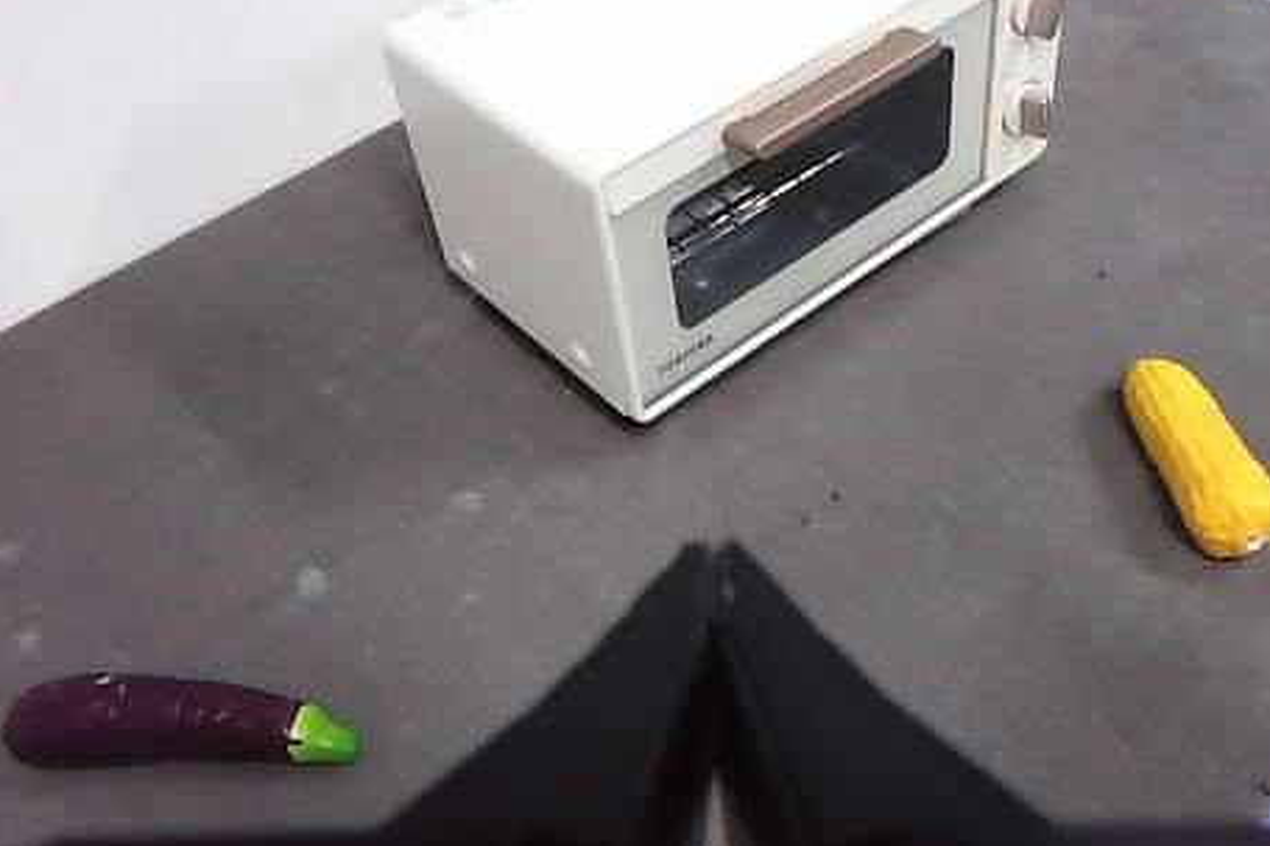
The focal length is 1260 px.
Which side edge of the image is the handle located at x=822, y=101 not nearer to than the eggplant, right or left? left
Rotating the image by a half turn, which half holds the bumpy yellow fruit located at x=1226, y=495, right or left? left
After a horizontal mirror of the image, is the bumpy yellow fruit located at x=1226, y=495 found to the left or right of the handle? left
